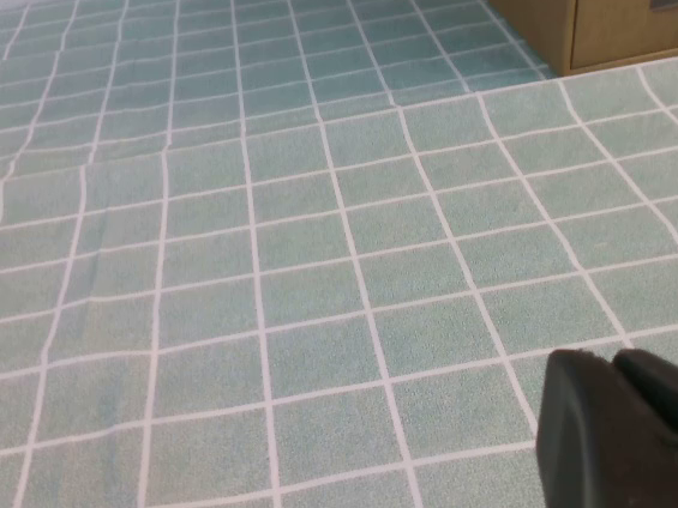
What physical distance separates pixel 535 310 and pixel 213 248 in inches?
6.46

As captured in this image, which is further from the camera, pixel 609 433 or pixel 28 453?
pixel 28 453

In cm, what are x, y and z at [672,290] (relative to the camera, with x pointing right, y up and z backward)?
(14.3, -1.6, -32.0)

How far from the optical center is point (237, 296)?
13.66 inches

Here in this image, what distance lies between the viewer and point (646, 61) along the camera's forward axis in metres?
0.46

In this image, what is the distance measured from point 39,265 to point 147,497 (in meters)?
0.17

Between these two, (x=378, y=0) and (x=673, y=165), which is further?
(x=378, y=0)

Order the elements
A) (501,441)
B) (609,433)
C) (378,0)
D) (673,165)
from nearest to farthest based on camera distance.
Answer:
1. (609,433)
2. (501,441)
3. (673,165)
4. (378,0)

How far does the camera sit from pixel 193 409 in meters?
0.30

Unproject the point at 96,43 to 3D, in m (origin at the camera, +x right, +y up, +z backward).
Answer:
(-0.202, 0.176, -0.605)

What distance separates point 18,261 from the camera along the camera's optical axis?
15.20 inches

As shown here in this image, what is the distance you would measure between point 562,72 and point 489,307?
0.21 metres

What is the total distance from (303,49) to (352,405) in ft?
1.11

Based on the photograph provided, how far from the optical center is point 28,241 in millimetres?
400

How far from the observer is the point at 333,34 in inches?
22.25

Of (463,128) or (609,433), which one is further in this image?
(463,128)

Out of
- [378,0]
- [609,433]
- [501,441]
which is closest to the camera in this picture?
[609,433]

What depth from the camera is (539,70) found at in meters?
0.48

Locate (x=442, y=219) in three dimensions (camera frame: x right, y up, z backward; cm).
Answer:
(5.3, 1.8, -37.4)

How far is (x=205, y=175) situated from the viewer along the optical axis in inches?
16.90

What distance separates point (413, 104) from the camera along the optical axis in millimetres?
460

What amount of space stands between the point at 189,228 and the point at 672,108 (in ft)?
0.93

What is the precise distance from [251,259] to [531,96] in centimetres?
20.6
